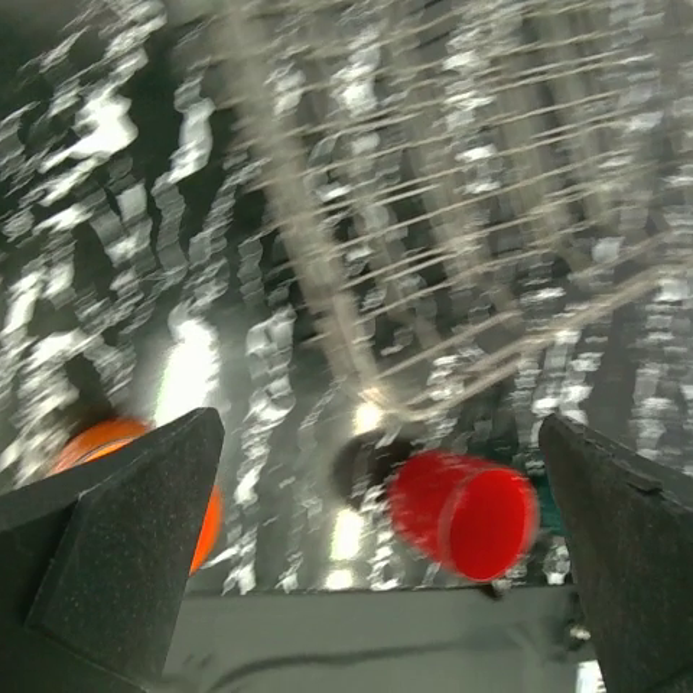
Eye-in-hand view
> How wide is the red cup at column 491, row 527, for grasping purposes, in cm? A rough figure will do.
About 12 centimetres.
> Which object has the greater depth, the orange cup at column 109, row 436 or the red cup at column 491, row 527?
The red cup.
